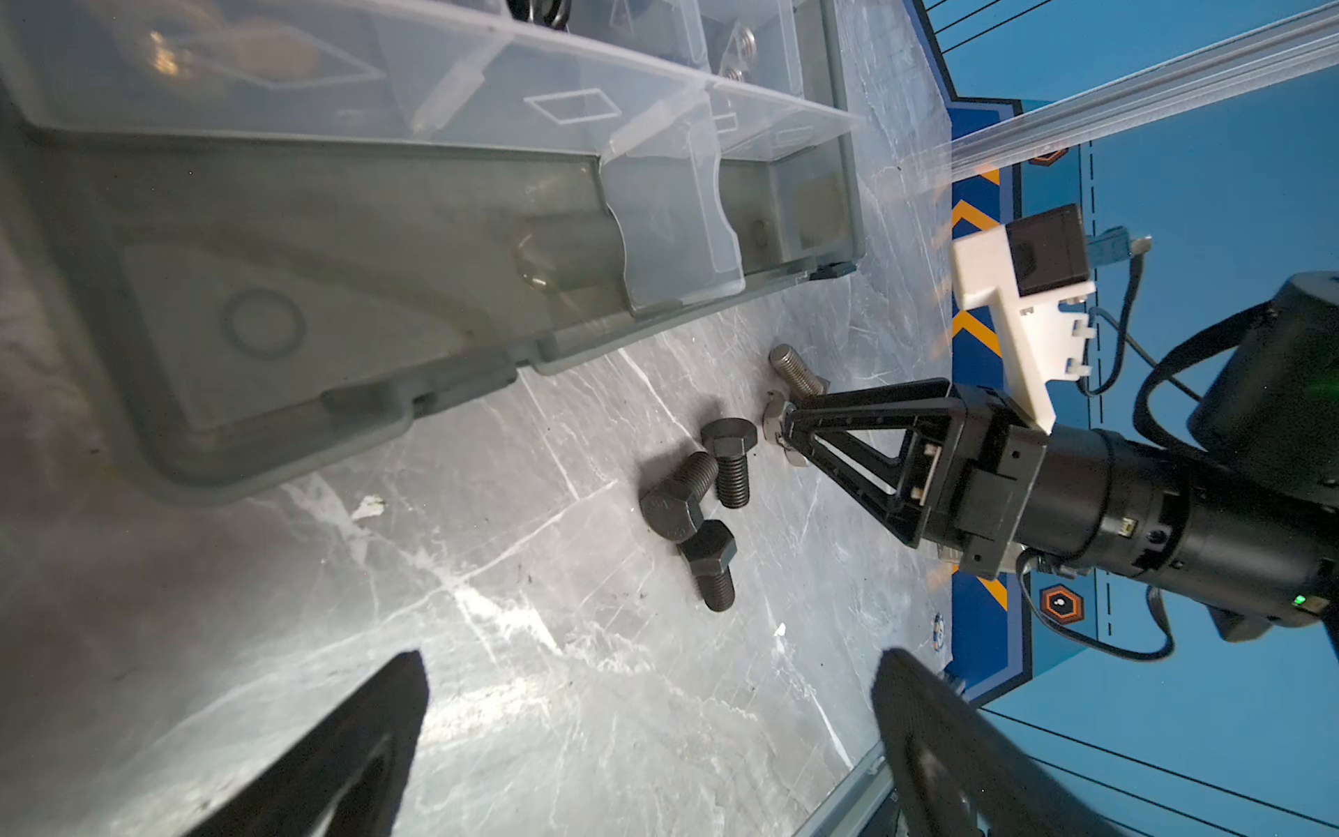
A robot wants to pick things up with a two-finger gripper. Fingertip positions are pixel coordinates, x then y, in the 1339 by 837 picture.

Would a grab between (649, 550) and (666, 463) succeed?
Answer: No

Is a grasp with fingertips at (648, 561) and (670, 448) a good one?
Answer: No

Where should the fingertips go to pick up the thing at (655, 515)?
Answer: [[621, 547], [695, 473]]

